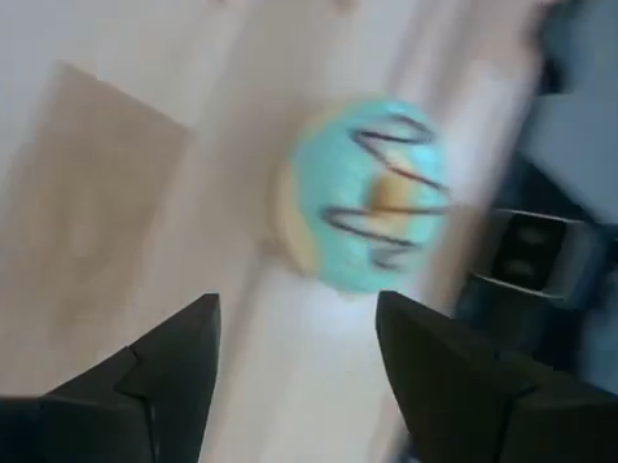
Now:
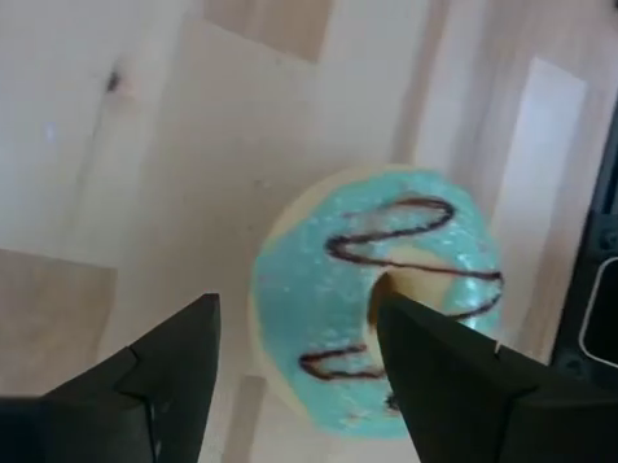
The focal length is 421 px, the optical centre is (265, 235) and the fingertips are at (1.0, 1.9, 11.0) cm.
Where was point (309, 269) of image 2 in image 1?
[340, 146]
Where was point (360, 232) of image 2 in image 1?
[374, 129]
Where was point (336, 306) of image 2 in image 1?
[351, 178]
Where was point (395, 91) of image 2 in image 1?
[390, 53]
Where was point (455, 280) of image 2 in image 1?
[420, 184]
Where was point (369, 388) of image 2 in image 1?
[364, 245]
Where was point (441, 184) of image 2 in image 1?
[421, 115]
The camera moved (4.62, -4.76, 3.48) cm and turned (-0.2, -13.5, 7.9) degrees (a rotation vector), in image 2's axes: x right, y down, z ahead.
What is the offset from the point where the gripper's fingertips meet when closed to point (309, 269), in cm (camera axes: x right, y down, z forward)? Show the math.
In image 1: (340, 146)
Lens distortion: small
With the camera's turn undone = (340, 146) rotated by (0.2, 13.5, -7.9) degrees = (434, 121)
Disparity in y = 121 - 269 = -148 px
Pixels from centre = 121 - 235 = -114 px
Depth = (focal length * move down - pixels from centre * move ahead) / disparity = (421 * (-4.76) - (-114) * 3.48) / (-148) = (-2003.96 - (-396.72)) / (-148) = -1607.24 / (-148) = 10.9 cm
Right of the camera = (x - centre x) * depth / focal length = (309 - 265) * 10.9 / 421 = 1.1 cm
Down from the camera = (y - centre y) * depth / focal length = (269 - 235) * 10.9 / 421 = 0.9 cm
Offset = (right, down, depth) - fingertips = (1.1, 0.9, 10.9) - (1.0, 1.9, 11.0) = (0.1, -1.0, -0.1) cm
Between the fingers? maybe
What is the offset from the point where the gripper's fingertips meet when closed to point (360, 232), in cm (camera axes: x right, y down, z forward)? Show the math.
In image 1: (374, 129)
Lens distortion: small
With the camera's turn undone = (374, 129) rotated by (0.2, 13.5, -7.9) degrees = (471, 95)
Disparity in y = 95 - 232 = -137 px
Pixels from centre = 95 - 235 = -140 px
Depth = (focal length * move down - pixels from centre * move ahead) / disparity = (421 * (-4.76) - (-140) * 3.48) / (-137) = (-2003.96 - (-487.2)) / (-137) = -1516.76 / (-137) = 11.1 cm
Right of the camera = (x - centre x) * depth / focal length = (360 - 265) * 11.1 / 421 = 2.5 cm
Down from the camera = (y - centre y) * depth / focal length = (232 - 235) * 11.1 / 421 = -0.1 cm
Offset = (right, down, depth) - fingertips = (2.5, -0.1, 11.1) - (1.0, 1.9, 11.0) = (1.5, -2.0, 0.1) cm
Between the fingers? no
